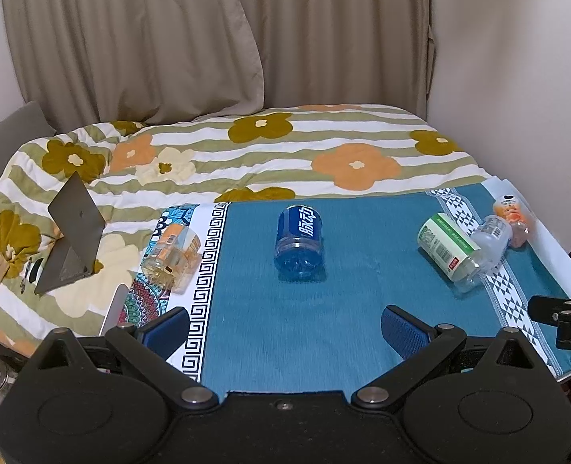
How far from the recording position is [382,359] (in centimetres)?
30.4

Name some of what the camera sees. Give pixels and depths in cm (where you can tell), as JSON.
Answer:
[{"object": "grey laptop", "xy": [73, 235], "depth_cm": 62.1}, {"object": "green-and-white labelled cup", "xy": [447, 247], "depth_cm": 35.4}, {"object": "counter", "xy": [331, 343], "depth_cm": 32.6}, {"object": "orange-labelled clear cup", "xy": [173, 253]}, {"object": "small orange bottle", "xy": [513, 220], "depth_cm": 38.1}, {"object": "flowered bed quilt", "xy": [331, 144], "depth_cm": 105.1}]

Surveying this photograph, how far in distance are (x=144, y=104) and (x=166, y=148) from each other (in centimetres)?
51.8

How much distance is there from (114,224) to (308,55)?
3.866 feet

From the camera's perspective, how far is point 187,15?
3.414ft

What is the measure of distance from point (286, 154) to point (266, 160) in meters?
0.074

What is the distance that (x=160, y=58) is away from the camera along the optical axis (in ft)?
3.867

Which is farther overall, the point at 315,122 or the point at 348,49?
the point at 348,49

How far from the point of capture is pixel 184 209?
53.3 cm

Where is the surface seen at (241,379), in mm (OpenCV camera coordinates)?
(-49, 163, 299)

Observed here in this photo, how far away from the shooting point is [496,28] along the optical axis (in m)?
0.698

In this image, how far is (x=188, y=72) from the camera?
1255 mm

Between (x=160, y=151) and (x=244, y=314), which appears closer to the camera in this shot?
(x=244, y=314)

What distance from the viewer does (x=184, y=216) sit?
51.6 centimetres

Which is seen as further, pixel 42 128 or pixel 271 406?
pixel 42 128

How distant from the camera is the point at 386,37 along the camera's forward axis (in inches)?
48.61

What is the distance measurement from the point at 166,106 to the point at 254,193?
0.939 metres

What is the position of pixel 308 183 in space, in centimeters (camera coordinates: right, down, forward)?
(7.0, -14.7, 89.1)
